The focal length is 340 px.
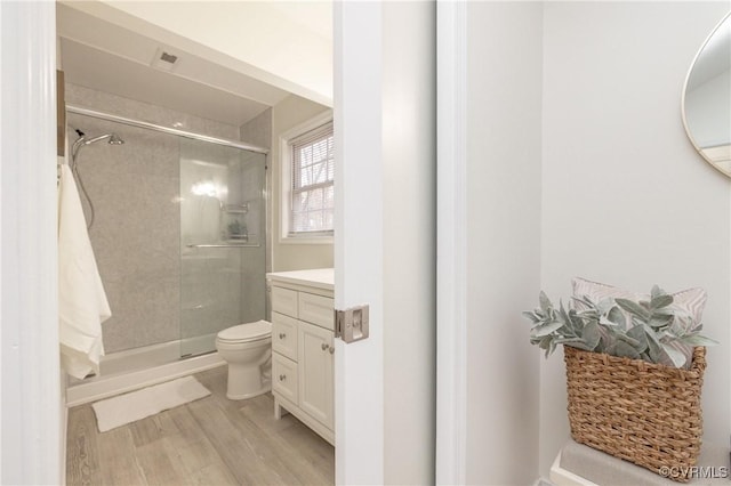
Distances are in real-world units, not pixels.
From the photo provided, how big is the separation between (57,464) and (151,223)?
323 centimetres

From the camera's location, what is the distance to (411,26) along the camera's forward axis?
854 mm

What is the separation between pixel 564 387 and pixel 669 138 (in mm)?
988

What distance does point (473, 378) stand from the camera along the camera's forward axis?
92 centimetres

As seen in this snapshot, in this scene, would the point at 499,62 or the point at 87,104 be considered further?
the point at 87,104

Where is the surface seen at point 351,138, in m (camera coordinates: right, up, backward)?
(-0.03, 0.21, -0.69)

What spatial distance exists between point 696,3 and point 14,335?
182 centimetres

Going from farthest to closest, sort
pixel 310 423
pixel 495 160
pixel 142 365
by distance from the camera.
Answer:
pixel 142 365 → pixel 310 423 → pixel 495 160

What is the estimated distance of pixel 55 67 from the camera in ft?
1.41

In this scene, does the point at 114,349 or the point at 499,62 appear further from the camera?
the point at 114,349

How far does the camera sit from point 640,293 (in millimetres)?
1136

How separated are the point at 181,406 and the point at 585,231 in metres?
2.48

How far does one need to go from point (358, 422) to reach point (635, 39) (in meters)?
1.53

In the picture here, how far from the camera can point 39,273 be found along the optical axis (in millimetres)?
396

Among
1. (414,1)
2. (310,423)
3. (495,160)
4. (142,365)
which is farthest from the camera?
(142,365)

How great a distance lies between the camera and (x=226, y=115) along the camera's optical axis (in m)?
3.43

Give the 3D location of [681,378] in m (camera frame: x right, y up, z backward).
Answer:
(0.74, -0.32, -0.80)

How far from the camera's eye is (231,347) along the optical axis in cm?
225

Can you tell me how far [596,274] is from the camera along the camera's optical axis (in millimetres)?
1277

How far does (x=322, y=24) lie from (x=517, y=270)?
5.63 feet

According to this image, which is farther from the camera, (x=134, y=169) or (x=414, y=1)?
(x=134, y=169)

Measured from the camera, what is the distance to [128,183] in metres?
3.04

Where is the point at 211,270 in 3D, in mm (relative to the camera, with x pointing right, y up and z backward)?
(-1356, -247, -2992)
